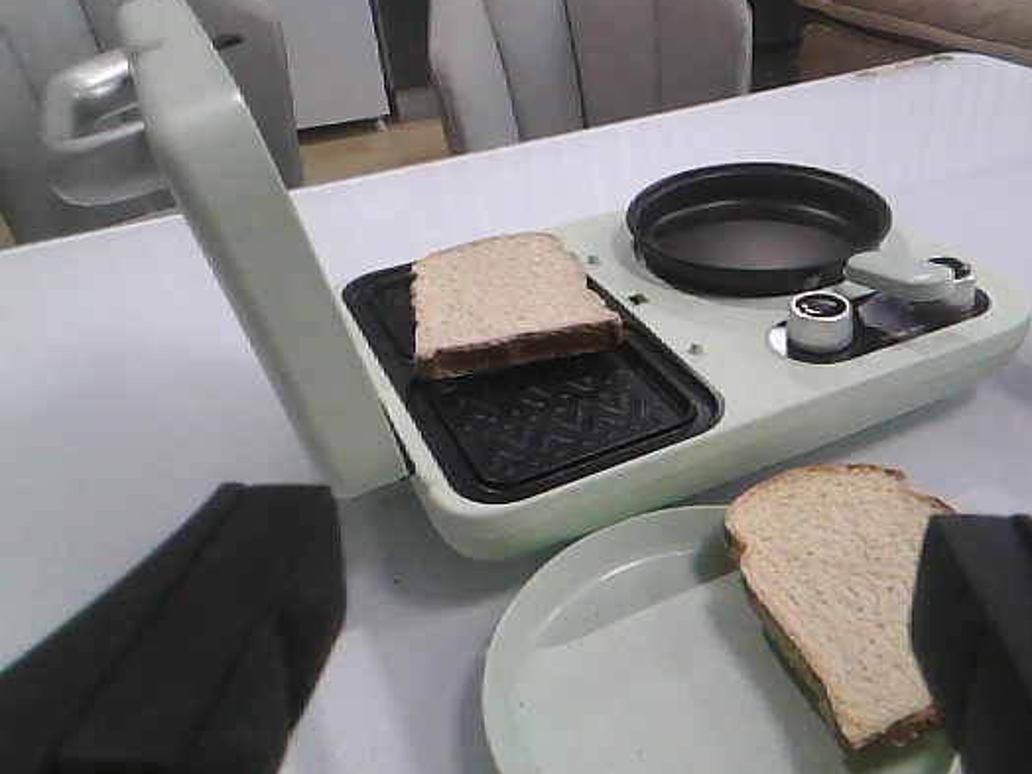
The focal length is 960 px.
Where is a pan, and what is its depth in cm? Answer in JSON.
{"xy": [755, 227], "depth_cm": 64.2}
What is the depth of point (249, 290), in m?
0.314
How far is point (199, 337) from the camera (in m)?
0.667
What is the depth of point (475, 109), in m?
1.333
